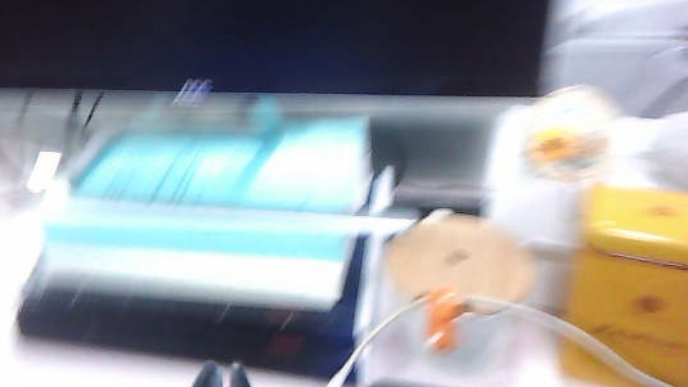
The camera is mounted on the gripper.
the yellow tin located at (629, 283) forward offset from fingertips along the tool axis	21.5 cm
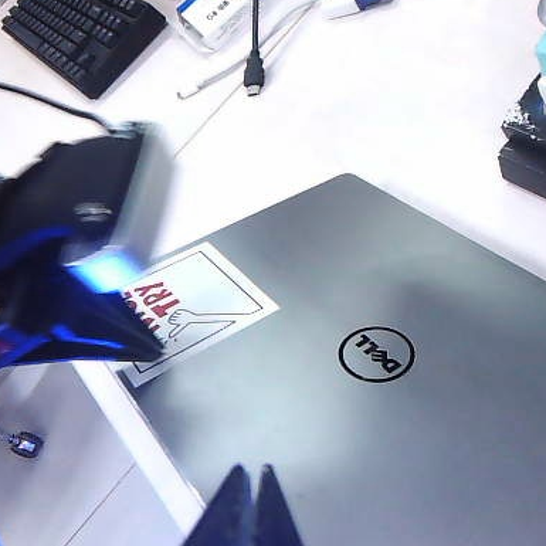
the white red-lettered sticker forward offset from fingertips along the tool axis	26.3 cm
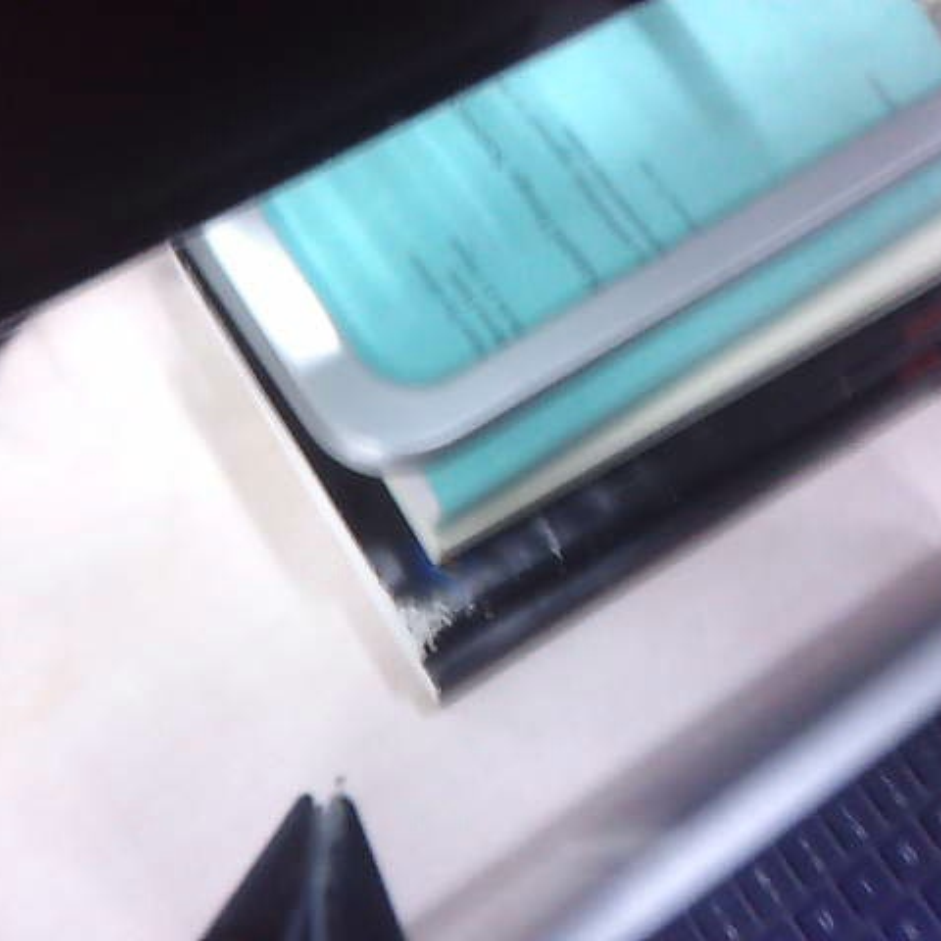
the black keyboard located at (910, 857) forward offset from fingertips along the tool axis	13.8 cm
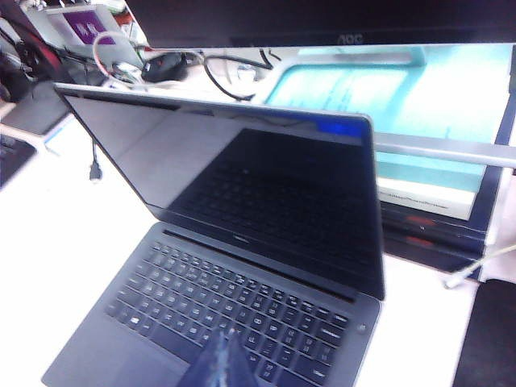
the round Dell logo forward offset from fingertips along the tool axis	29.5 cm
